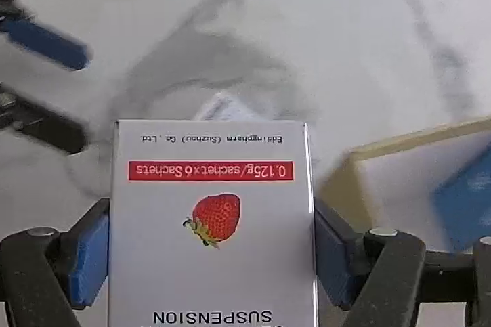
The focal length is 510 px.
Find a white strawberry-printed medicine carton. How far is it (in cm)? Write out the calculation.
Position in the image: (211, 231)
Endpoints: (110, 235), (312, 235)
Span in pixels = 312 - 110 = 202 px
True span ≈ 4.9 cm
Distance = focal length · true span / span in pixels = 510 · 4.9 / 202 = 12.4 cm
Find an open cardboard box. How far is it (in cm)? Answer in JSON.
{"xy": [351, 156], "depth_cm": 20.1}
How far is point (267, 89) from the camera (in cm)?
34.9
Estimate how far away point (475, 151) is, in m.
0.26
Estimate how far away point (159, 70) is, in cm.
34.3
